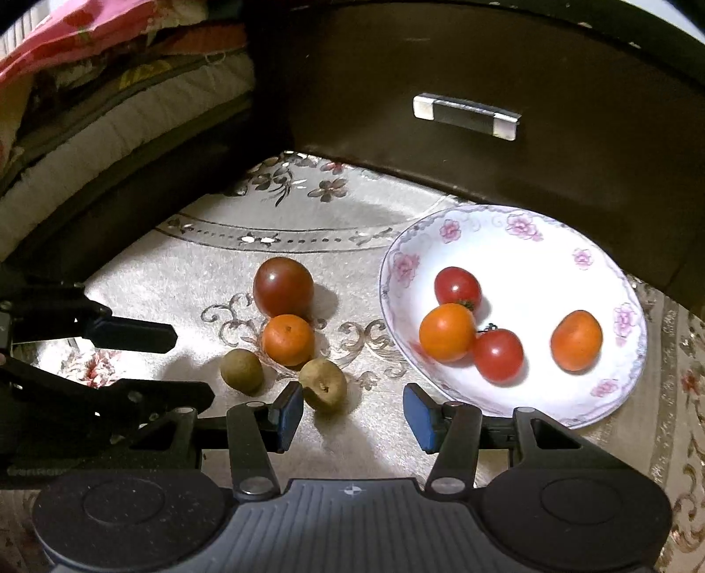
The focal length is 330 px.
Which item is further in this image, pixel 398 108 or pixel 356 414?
pixel 398 108

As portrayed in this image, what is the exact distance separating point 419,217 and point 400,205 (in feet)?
0.08

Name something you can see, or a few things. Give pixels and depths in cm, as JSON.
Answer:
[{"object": "dark red tomato", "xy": [283, 287], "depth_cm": 19.1}, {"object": "metal handle", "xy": [465, 116], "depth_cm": 21.3}, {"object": "white flowered plate", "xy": [520, 234], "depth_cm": 22.9}]

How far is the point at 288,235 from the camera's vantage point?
10.91 inches

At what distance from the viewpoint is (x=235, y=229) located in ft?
0.95

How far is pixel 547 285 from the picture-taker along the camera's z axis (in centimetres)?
20.7

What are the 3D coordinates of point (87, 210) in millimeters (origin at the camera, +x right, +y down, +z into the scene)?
(-277, -104, 240)

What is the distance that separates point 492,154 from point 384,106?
0.11 metres

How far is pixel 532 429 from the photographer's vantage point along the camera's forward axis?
0.242 ft

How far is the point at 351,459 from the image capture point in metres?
0.15

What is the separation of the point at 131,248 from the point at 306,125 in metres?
0.24

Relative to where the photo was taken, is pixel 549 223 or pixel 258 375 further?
pixel 549 223

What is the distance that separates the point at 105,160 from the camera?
0.769ft

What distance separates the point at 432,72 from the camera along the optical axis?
0.703ft

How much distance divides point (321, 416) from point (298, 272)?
86 mm

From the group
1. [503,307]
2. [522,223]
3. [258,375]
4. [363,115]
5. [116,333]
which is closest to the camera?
[116,333]

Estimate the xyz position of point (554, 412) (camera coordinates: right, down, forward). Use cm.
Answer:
(10.0, 5.1, 13.7)

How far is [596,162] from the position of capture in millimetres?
181
